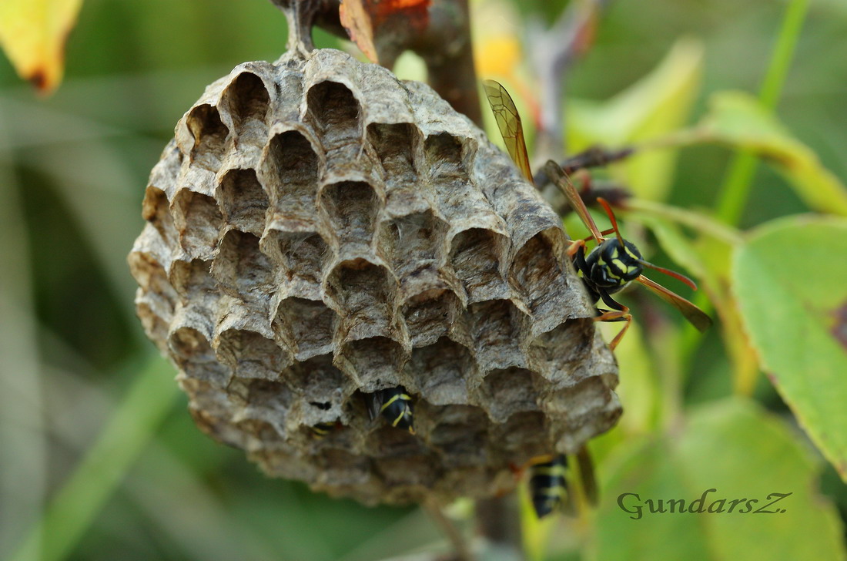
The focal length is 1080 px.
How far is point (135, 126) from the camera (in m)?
0.20
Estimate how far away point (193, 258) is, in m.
0.09
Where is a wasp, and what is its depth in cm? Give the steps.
Pixel: (607, 253)
Edge pixels: (484, 82), (698, 329)
Apparent size = sqrt((698 - 484)^2 + (329 - 82)^2) = 327 px
Real size: about 2.8 cm
Depth = focal length * real size / apparent size = 1080 * 2.8 / 327 = 9.2 cm
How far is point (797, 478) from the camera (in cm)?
10.7
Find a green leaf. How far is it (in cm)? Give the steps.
Pixel: (644, 119)
Edge pixels: (613, 173), (700, 44)
Apparent size = sqrt((700 - 613)^2 + (173 - 44)^2) = 156 px
Real size: about 2.1 cm
Depth = focal length * real size / apparent size = 1080 * 2.1 / 156 = 14.5 cm
